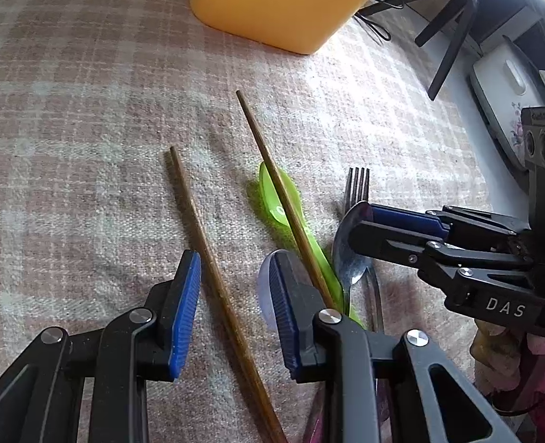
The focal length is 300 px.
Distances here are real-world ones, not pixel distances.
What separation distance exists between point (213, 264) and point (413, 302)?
159 mm

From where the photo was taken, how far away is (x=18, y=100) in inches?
4.17

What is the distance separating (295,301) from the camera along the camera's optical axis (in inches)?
3.58

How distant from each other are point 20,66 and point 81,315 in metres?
0.148

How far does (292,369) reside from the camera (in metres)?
0.072

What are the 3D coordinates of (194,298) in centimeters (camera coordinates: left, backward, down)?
(2.7, -10.1, 2.8)

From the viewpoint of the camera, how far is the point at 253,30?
0.185 metres

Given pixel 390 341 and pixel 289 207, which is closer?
pixel 390 341

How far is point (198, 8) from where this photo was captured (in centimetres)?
16.8

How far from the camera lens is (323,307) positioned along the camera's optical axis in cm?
8.9

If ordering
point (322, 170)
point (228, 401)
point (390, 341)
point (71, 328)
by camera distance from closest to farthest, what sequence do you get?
point (390, 341) < point (71, 328) < point (228, 401) < point (322, 170)

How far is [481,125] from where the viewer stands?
431mm

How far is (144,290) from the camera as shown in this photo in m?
0.123

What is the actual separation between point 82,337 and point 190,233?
0.079 m

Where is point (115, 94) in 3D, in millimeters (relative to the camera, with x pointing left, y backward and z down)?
(87, -136, -69)

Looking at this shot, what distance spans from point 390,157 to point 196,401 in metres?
0.226

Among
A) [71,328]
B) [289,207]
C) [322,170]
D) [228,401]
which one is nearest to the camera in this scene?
[71,328]

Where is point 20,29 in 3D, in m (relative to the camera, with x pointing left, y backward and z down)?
(0.164, -0.109, -0.124)

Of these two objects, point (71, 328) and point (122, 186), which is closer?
point (71, 328)

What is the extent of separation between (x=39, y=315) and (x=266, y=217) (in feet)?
0.415

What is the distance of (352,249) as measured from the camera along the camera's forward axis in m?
0.162

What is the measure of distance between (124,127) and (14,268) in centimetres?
9.3

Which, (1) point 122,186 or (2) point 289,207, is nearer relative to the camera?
(1) point 122,186
